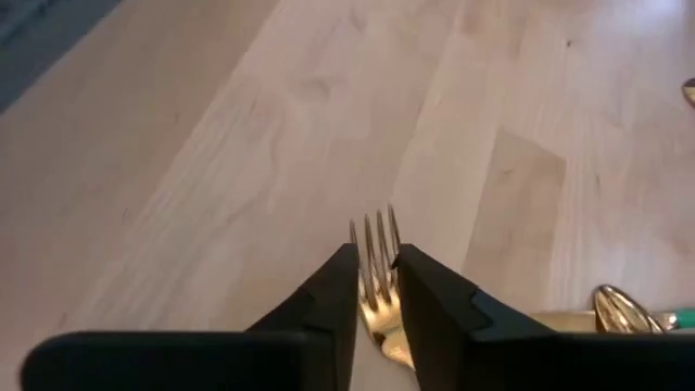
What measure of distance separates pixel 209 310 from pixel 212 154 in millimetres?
66

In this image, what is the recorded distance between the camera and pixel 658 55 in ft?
0.86

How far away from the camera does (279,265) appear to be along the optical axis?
0.15m

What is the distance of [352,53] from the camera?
0.623 feet

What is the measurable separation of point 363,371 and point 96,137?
0.15 m

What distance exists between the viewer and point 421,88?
195 mm

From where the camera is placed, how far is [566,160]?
20.7 cm

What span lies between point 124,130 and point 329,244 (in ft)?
0.33

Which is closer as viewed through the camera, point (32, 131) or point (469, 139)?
point (32, 131)

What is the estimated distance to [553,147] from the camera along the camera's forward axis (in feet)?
0.68

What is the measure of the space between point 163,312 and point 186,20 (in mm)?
136

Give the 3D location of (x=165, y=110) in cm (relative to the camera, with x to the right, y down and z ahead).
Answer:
(-8.2, -3.9, 15.5)

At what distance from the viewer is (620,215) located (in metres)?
0.21

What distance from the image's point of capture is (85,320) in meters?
0.13

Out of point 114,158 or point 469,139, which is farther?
point 469,139

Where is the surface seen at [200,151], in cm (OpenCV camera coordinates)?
(-6.6, -2.1, 15.4)

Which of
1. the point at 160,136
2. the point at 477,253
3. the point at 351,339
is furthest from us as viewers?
the point at 477,253

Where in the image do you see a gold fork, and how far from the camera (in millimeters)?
(375, 272), 157 millimeters
